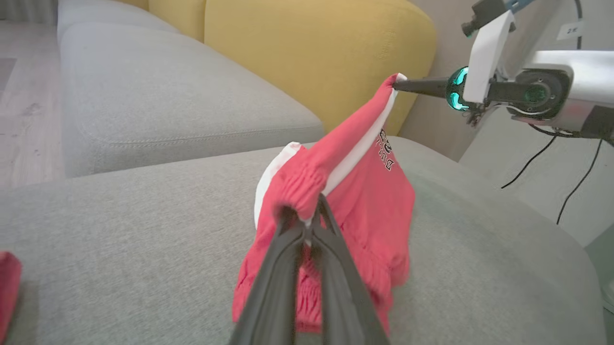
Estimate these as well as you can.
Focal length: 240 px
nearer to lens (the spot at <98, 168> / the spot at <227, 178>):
The spot at <227, 178>.
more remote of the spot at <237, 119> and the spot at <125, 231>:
The spot at <237, 119>.
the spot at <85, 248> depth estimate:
17 cm.
